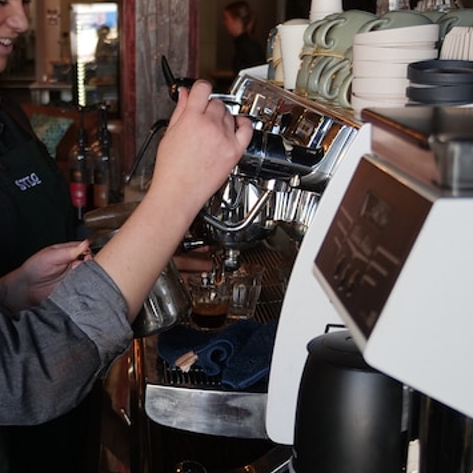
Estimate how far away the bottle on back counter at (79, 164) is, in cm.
296.3
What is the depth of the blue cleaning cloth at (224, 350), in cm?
129.7
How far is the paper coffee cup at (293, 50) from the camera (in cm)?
176.5
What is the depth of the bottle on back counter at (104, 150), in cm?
310.0
